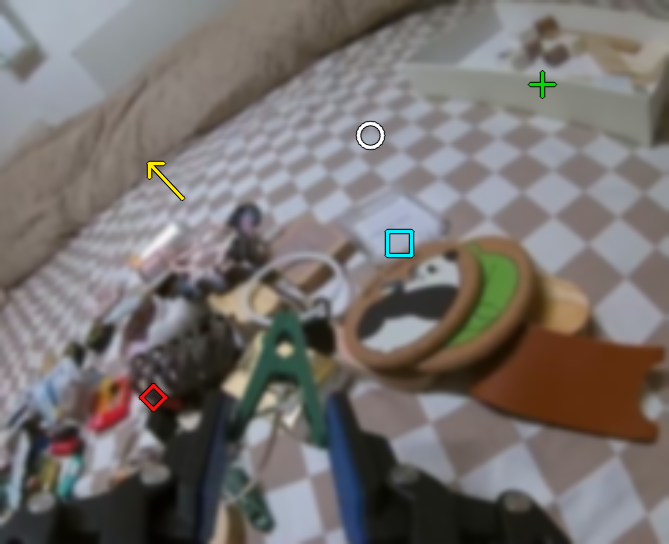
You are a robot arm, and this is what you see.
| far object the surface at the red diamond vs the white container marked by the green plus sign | the white container marked by the green plus sign |
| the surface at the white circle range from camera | 17.6 in |
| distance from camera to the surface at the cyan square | 11.6 in |
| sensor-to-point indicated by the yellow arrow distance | 30.9 in |
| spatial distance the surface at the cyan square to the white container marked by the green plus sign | 8.6 in |
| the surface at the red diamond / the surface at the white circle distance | 14.6 in |
